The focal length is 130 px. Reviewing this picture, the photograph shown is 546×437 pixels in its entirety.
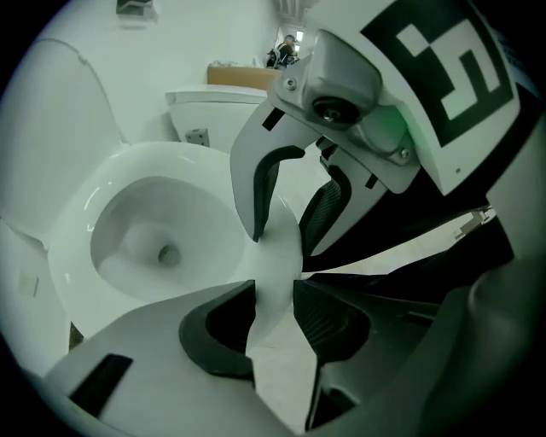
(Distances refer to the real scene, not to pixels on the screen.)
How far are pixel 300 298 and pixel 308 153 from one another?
1259 mm

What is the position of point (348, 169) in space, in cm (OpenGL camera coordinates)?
(5.7, 3.7, -8.7)

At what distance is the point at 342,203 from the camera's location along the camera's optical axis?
0.326 feet

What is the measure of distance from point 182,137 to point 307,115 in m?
0.976

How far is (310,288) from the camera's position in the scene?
0.079 metres

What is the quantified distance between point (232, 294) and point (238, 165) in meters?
0.094

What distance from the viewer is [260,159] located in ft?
0.315

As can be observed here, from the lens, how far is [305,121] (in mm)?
72

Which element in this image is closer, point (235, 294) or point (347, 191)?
point (235, 294)

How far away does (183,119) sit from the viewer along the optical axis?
549 millimetres

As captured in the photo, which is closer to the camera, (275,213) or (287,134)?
(287,134)

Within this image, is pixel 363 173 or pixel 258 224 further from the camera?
pixel 258 224

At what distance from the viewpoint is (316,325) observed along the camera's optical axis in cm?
6.5

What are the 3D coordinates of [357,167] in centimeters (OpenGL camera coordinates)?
(6.2, 3.7, -8.3)

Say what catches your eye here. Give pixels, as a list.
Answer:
- bowl (153, 239)

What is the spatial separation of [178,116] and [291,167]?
81.4 centimetres

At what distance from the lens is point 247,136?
0.291 feet

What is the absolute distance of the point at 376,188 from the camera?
3.33 inches
